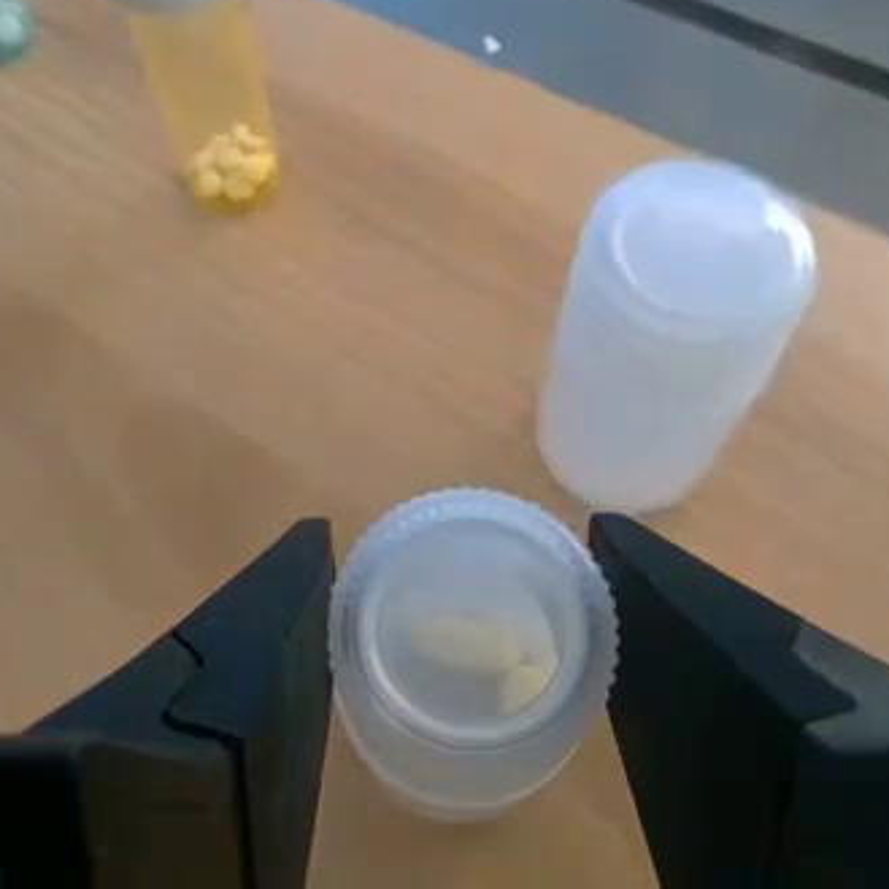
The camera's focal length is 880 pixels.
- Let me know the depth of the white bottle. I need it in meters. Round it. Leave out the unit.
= 0.12
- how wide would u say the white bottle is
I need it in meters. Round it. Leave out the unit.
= 0.03
